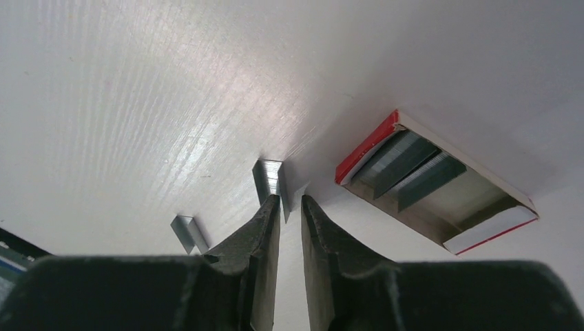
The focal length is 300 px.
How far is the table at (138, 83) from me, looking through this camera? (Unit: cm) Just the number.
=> 13
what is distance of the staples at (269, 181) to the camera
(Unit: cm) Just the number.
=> 15
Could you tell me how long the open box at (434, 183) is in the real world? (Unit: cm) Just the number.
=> 7
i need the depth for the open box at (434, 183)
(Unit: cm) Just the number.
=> 11
